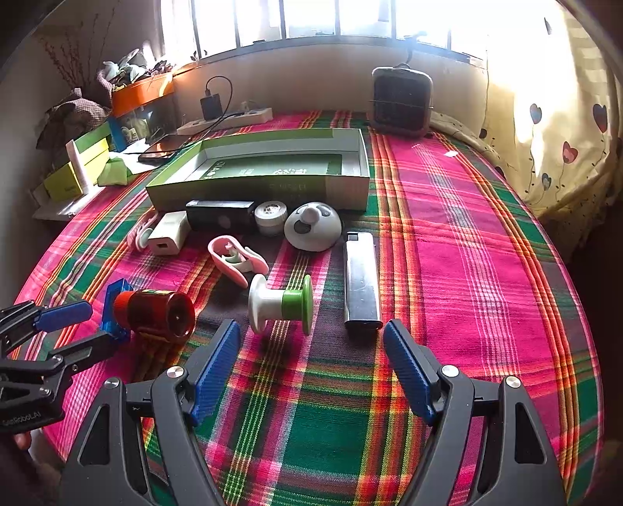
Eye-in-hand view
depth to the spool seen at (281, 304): 12 cm
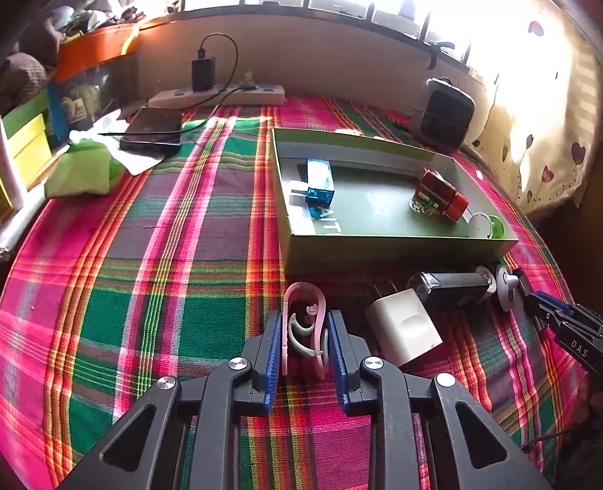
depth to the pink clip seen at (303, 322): 12 cm
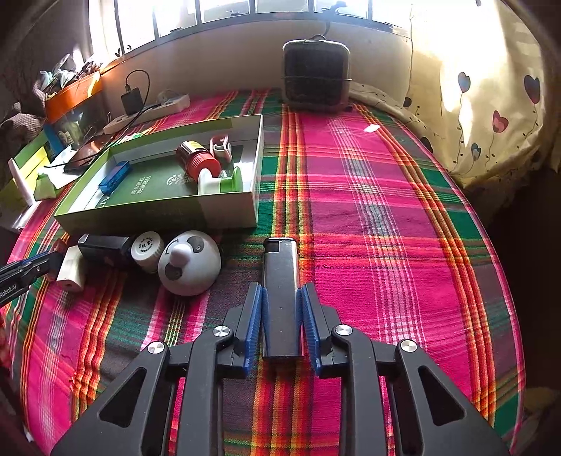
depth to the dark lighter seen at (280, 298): 11 cm
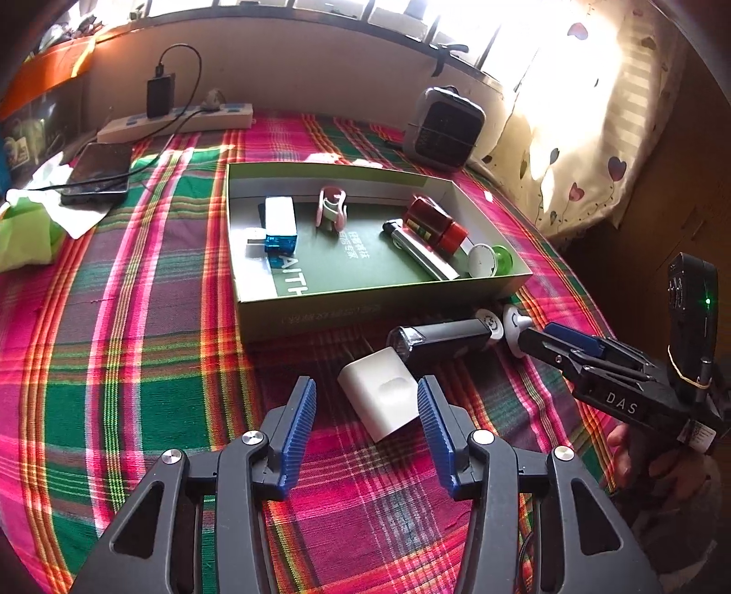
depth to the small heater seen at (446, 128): 35 cm
